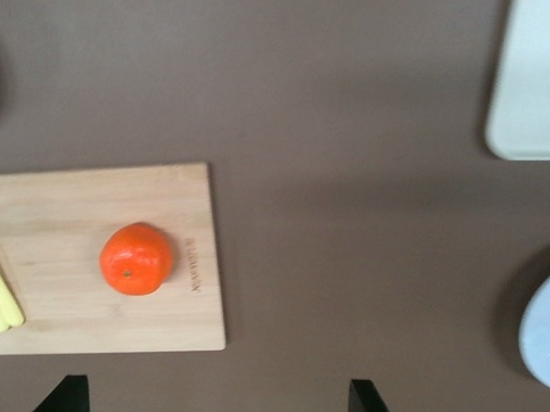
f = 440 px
Width across the orange at <136, 257>, please. In centimeters, please. Just the number.
Answer:
7.1
How far is the cutting board at <52, 220> from me, looking through this camera? In centimeters, please. Just the number.
Answer:
49.8
